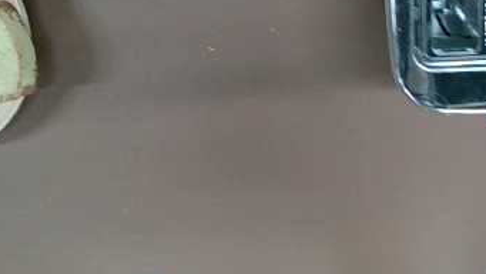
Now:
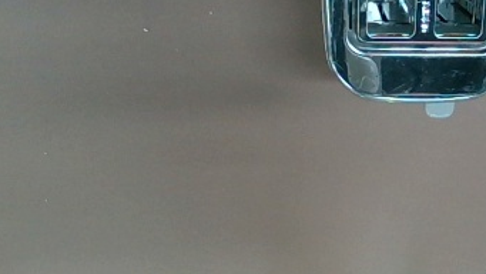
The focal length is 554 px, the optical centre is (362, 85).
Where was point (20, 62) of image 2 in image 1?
[97, 83]
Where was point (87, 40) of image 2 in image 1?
[158, 60]
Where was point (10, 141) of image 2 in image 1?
[91, 158]
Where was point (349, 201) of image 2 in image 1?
[411, 204]
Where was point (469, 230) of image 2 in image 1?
out of view
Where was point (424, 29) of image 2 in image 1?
out of view
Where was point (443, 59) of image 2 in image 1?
out of view
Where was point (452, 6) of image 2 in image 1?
out of view
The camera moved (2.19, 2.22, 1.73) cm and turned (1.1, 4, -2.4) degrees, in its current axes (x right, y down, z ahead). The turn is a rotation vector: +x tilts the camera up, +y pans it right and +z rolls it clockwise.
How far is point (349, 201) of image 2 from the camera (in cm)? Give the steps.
Match in image 1: (411, 204)
Lens distortion: small
Without the rotation = (411, 204) rotated by (-1.1, -4, 2.4) degrees = (367, 216)
Disparity in x = 367 - 349 = 18 px
Pixels from centre = 367 - 362 = 5 px
Depth = (focal length × move right - pixels from centre × move ahead) / disparity = (554 × 2.19 - 5 × 1.73) / 18 = (1213.26 - 8.65) / 18 = 1204.61 / 18 = 66.9 cm
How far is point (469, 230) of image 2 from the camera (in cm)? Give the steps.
Match in image 1: out of view, so can't triangulate
Estimated depth ≈ 67.9 cm
